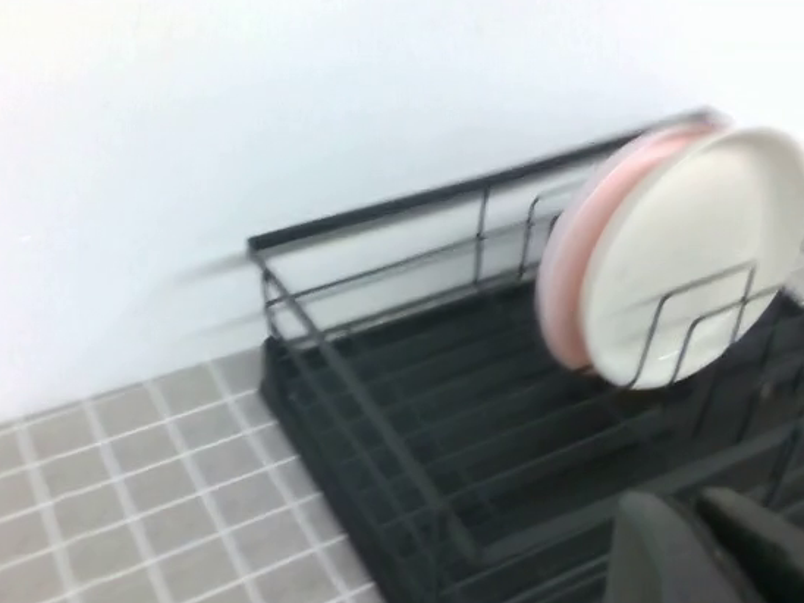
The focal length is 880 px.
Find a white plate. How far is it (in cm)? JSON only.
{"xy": [722, 209], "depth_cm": 58.7}
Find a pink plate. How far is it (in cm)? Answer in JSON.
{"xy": [578, 228], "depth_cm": 55.7}
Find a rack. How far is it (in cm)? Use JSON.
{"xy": [474, 462], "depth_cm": 59.8}
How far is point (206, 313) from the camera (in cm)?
66.7
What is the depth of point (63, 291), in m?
0.606
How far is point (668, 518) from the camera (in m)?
0.100
